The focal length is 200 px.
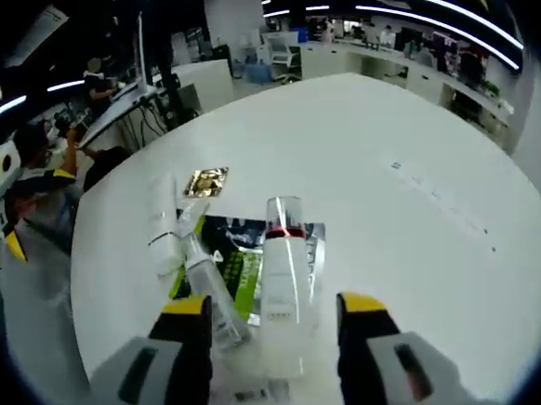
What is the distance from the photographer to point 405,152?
0.943 feet

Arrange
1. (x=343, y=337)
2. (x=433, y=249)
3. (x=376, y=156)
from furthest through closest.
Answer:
(x=376, y=156), (x=433, y=249), (x=343, y=337)

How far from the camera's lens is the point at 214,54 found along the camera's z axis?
128.62 inches

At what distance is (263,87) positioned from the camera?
2.804m

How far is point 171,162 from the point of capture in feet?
1.171

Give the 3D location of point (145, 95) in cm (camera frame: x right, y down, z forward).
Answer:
(-32.5, -28.2, 37.2)

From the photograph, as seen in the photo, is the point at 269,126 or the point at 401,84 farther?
the point at 401,84

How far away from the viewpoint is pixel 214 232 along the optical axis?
22.6 centimetres

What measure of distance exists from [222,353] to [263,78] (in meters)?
3.593

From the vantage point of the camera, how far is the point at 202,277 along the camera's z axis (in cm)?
15.9

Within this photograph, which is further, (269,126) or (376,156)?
(269,126)

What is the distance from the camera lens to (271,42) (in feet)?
7.940

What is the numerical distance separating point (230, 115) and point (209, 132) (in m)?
0.087

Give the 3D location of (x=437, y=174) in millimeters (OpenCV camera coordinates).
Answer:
(291, -53, 245)

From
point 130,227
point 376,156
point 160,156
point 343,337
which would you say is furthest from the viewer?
point 160,156

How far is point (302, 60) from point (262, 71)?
2.835ft

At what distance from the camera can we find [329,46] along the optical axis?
1.789m

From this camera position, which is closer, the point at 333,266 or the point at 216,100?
the point at 333,266

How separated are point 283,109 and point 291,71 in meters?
2.995

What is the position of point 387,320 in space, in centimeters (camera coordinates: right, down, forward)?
(5.4, 5.4, 6.6)

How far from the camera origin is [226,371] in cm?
12.5

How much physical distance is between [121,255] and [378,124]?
548mm

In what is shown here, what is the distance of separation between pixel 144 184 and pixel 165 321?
0.336 metres
